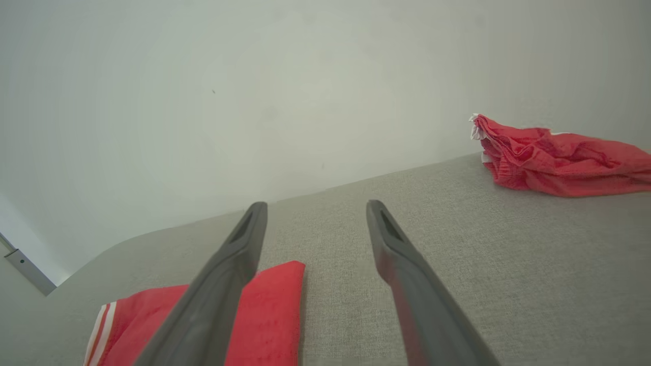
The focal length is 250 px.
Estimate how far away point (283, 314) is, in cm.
21.3
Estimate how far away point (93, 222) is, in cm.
81.2
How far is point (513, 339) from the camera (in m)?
0.16
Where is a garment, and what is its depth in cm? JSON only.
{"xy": [563, 164], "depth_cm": 24.9}
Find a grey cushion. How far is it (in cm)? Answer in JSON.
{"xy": [539, 257], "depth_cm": 21.0}
